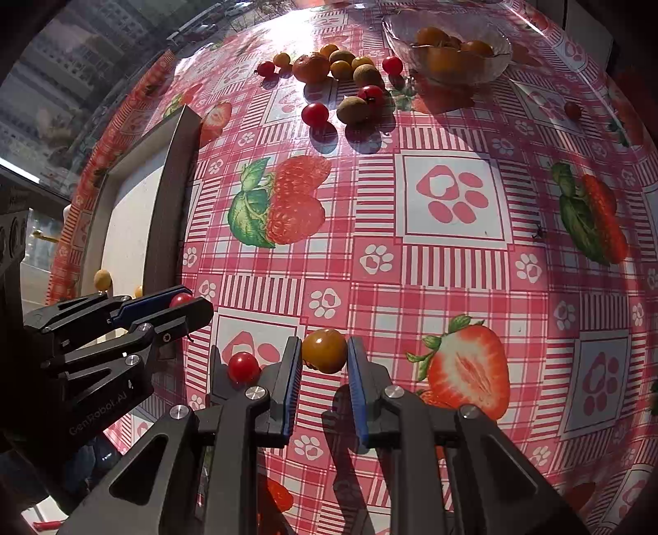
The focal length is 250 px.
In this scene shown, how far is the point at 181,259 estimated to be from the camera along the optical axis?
20.2cm

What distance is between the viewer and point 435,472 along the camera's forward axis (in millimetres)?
44

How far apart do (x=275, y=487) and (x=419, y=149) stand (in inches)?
10.35

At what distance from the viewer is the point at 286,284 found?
0.536 ft

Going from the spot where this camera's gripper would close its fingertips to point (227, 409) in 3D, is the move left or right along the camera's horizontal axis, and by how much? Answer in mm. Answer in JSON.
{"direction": "left", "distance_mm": 31}

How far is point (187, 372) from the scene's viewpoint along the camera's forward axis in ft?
0.58

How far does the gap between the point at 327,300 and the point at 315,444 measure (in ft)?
0.30

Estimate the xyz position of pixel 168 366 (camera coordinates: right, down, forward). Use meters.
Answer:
(-0.136, 0.075, 0.185)

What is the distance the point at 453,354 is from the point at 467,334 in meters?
0.01

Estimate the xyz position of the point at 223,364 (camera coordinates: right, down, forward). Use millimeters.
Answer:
(-71, 60, 166)

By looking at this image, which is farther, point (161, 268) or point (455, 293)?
point (161, 268)

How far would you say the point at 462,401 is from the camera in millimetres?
114

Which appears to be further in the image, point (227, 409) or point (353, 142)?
point (353, 142)

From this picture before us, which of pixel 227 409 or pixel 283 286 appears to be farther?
pixel 283 286

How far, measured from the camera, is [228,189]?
0.657ft

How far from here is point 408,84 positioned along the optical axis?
169 mm

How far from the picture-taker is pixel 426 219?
142 mm

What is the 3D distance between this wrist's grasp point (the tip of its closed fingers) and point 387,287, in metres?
0.05

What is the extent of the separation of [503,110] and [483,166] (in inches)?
3.10

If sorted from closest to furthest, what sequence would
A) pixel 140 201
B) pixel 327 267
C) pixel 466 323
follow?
pixel 466 323, pixel 327 267, pixel 140 201

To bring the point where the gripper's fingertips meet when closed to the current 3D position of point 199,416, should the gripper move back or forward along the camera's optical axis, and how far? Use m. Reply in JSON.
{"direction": "back", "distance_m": 0.061}

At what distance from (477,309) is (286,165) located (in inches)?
6.71

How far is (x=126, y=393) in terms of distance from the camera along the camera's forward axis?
0.07 metres

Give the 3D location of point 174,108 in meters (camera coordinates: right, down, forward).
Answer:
(-0.259, -0.303, 0.308)

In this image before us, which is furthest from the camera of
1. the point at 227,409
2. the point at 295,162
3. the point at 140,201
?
the point at 140,201

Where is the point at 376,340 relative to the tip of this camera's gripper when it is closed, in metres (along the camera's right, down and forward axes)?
(0.029, -0.003, 0.009)

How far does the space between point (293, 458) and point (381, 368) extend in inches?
3.98
